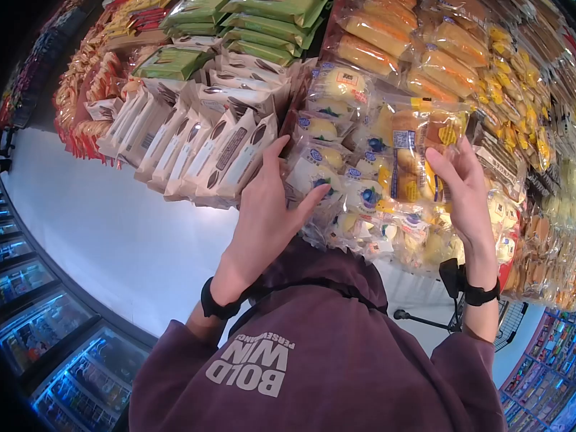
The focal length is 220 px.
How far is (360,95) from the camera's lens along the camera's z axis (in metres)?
0.255

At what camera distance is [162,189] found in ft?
0.905

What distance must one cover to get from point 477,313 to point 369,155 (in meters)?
0.288

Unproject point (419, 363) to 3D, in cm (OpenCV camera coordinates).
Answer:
(14.6, 17.3, 18.1)

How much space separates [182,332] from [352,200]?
30.6cm

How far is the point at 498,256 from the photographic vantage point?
0.315m

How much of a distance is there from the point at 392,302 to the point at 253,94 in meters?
1.445

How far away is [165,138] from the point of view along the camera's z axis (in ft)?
0.877

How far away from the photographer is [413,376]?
158mm

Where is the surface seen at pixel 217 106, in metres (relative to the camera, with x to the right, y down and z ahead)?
(-0.107, -0.159, 0.287)

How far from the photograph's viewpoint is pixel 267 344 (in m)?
0.197

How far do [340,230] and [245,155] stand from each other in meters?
0.176

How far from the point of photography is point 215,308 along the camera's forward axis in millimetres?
263

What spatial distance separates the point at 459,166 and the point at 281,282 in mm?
334

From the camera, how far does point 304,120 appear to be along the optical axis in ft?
0.961

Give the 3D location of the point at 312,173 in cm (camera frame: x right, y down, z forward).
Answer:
(2.8, -5.0, 26.0)

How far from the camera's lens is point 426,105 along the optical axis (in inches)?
6.98

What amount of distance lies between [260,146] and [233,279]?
0.536 feet
